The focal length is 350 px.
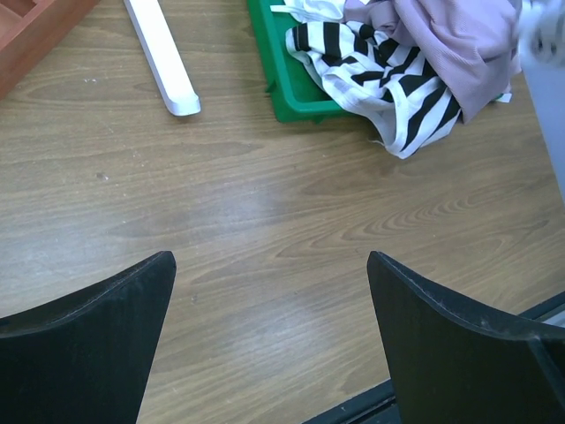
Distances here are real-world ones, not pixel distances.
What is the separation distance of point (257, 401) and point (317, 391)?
71 millimetres

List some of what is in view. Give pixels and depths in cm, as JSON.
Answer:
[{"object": "bold black-and-white striped garment", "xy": [388, 79], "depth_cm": 38.8}]

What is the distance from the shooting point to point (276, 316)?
0.386 meters

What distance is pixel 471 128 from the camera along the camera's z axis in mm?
566

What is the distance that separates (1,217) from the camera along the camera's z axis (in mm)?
303

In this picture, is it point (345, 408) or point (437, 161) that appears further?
point (437, 161)

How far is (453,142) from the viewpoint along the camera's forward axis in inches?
21.40

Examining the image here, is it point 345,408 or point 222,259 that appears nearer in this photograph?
point 222,259

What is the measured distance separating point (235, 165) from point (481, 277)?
405 mm

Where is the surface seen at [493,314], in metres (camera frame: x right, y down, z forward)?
(0.049, 0.023, 0.080)

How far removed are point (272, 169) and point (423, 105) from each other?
0.595 feet

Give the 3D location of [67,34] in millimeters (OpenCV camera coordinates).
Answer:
(-221, -185, 348)

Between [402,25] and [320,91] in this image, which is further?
[320,91]

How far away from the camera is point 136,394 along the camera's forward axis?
4.42 inches

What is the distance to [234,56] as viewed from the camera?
418 millimetres

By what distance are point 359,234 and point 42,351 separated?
404 mm

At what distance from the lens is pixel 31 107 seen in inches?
12.81

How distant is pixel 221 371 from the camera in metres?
0.353
